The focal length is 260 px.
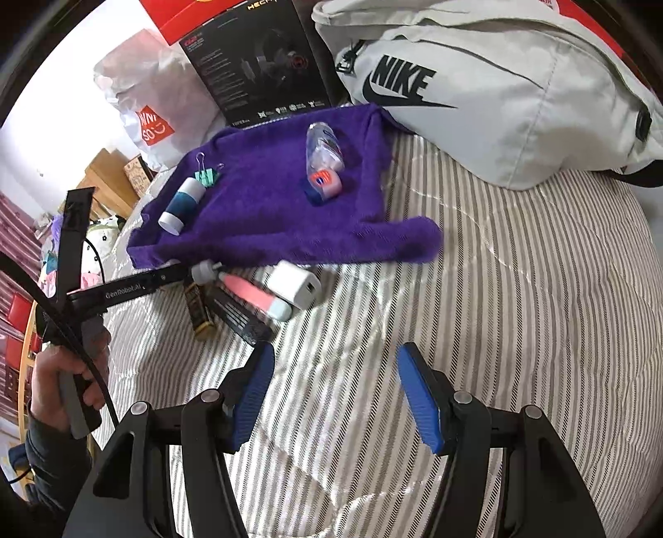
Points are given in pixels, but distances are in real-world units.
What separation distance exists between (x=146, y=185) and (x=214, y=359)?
0.837 meters

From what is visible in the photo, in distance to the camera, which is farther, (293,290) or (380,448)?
(293,290)

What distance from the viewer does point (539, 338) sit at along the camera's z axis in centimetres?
13.4

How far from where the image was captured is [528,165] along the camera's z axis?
0.155 m

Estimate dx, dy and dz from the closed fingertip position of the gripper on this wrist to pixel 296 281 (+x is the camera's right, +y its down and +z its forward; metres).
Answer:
(-0.030, -0.037, 0.048)

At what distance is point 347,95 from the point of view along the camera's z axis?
1.144 feet

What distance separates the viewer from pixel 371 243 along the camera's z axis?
0.164 m

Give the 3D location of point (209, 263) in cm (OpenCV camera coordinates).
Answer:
(-12.2, -1.7, 22.1)

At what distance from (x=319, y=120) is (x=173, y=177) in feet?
0.814

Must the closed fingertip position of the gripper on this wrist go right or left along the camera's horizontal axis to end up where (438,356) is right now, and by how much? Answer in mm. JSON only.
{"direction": "right", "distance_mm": 65}

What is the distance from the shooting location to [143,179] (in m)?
0.638

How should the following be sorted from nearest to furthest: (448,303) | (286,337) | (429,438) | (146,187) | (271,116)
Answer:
(429,438), (448,303), (286,337), (271,116), (146,187)

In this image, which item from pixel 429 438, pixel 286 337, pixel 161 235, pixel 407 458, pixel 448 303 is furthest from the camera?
pixel 161 235

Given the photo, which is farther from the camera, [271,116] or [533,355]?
[271,116]

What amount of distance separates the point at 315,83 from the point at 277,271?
0.310 metres

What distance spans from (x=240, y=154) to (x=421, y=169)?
25.7 cm

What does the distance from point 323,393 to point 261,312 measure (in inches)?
3.31

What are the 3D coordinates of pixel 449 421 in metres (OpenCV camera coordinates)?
(0.035, 0.044, 0.065)

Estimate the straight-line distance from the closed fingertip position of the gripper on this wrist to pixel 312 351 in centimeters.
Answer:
5.3

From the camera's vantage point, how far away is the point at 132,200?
70.1 cm

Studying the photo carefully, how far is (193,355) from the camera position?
0.660ft

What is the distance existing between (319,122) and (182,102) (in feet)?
0.905

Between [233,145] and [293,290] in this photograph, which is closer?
[293,290]

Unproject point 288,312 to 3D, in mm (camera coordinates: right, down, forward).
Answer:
(-37, 23, 190)

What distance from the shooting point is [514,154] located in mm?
152

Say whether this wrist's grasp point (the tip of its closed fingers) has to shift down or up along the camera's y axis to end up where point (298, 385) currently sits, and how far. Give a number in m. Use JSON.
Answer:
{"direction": "down", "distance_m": 0.036}

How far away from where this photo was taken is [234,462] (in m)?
0.148
